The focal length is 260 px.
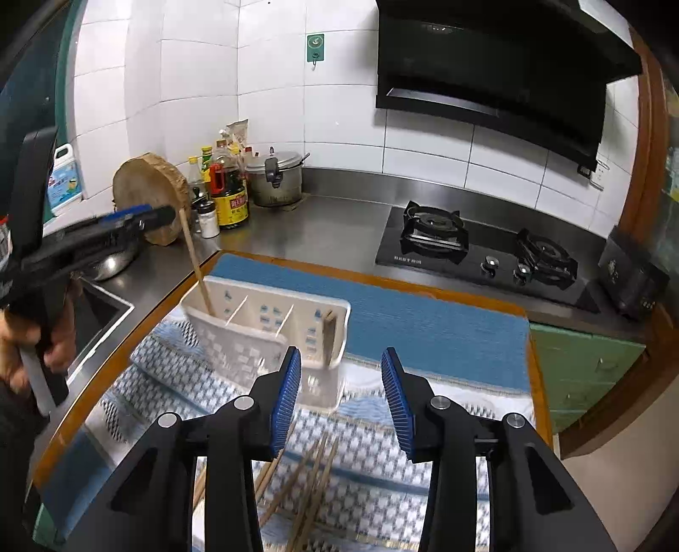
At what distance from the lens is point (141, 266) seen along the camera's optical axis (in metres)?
0.619

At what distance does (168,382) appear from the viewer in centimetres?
32.4

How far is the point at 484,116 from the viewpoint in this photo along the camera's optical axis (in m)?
0.645

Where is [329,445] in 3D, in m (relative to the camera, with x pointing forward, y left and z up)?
(0.278, 0.010, -0.191)

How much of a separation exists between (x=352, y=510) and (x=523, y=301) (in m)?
0.595

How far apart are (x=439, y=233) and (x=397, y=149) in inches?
15.72

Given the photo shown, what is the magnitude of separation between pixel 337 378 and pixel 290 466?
0.128 metres

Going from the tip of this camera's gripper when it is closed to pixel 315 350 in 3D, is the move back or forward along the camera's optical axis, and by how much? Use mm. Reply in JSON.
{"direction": "forward", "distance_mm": 196}

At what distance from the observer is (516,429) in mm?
63

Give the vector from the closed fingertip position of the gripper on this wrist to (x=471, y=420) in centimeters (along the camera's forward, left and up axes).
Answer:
(-5.9, -4.3, -0.7)

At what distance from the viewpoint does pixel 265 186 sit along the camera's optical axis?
858mm

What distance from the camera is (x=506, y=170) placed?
77.1 cm

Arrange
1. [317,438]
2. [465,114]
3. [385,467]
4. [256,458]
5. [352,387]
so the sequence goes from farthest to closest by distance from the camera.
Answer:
1. [465,114]
2. [352,387]
3. [317,438]
4. [385,467]
5. [256,458]

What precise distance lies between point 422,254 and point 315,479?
60.4 centimetres

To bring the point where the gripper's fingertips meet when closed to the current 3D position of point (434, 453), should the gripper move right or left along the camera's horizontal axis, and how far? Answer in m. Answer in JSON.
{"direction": "right", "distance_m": 0.030}

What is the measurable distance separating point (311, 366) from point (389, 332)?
0.202 meters

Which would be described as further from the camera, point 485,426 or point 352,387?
point 352,387

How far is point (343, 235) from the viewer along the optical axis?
29.93 inches

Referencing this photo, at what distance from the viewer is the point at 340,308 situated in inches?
10.76

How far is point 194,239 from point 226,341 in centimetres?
62.6

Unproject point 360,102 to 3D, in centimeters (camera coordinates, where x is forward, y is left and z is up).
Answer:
(78.9, -8.4, 69.3)

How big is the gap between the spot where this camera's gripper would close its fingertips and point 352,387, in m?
0.241

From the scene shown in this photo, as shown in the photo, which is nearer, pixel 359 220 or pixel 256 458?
pixel 256 458

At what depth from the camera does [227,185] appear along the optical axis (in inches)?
28.21

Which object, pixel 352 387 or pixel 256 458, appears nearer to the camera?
pixel 256 458

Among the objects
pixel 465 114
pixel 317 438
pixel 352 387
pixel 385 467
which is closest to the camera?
pixel 385 467

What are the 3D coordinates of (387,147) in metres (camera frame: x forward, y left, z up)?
(0.875, -0.187, 0.536)
